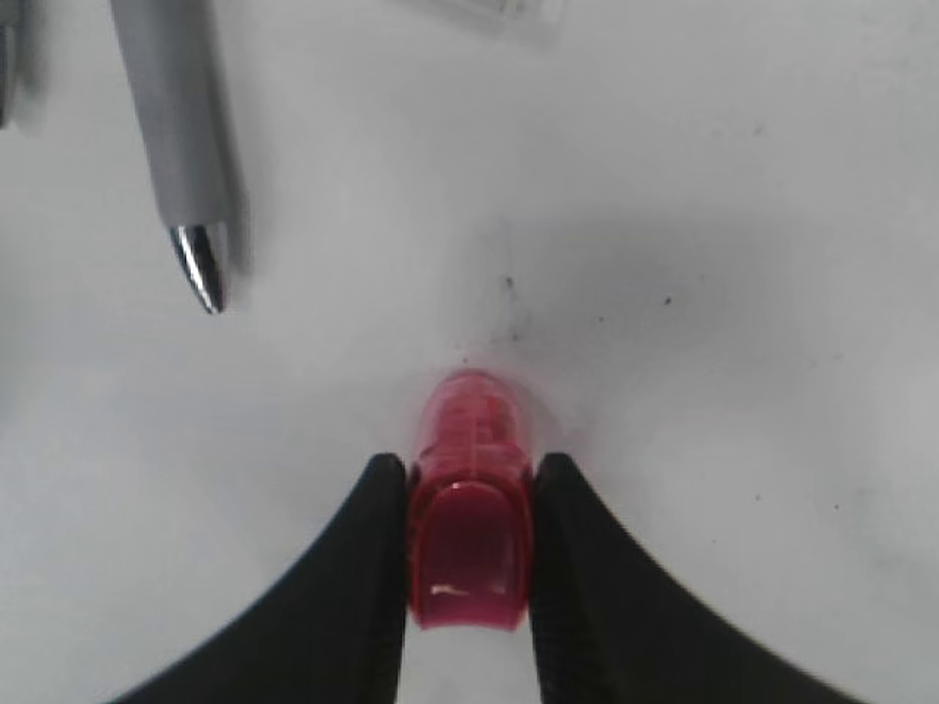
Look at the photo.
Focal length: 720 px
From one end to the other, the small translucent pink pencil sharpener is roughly 4 centimeters.
